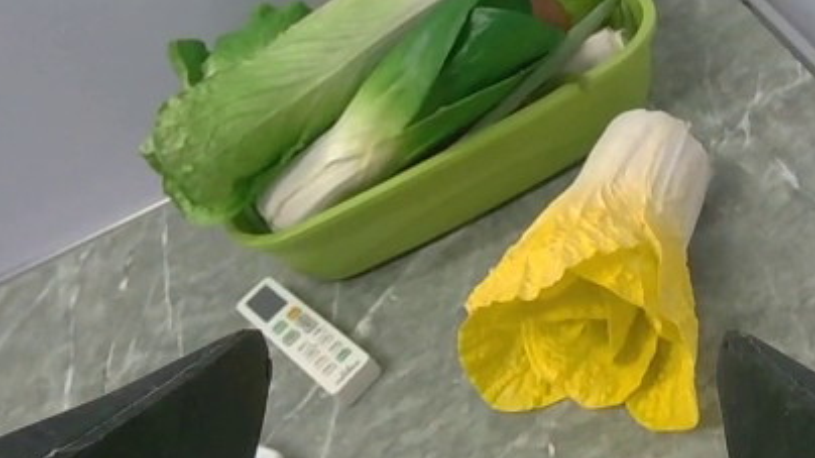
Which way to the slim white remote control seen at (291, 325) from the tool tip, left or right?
left
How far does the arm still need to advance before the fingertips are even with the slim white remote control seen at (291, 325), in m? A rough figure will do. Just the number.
0.24
